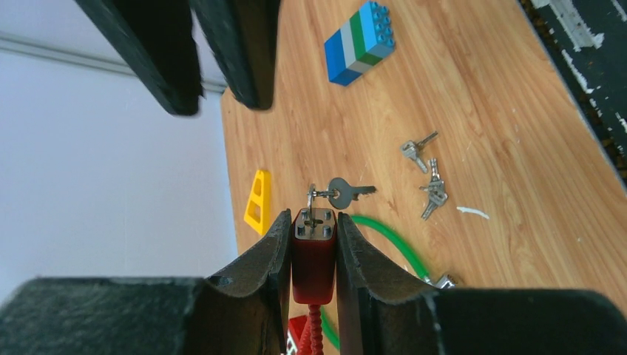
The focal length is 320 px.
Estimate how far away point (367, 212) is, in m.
0.426
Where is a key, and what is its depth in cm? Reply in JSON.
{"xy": [347, 194], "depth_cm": 14.3}
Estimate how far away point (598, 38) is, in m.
0.239
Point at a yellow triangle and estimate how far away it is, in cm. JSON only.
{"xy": [257, 206], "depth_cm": 68.4}
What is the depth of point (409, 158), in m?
0.360
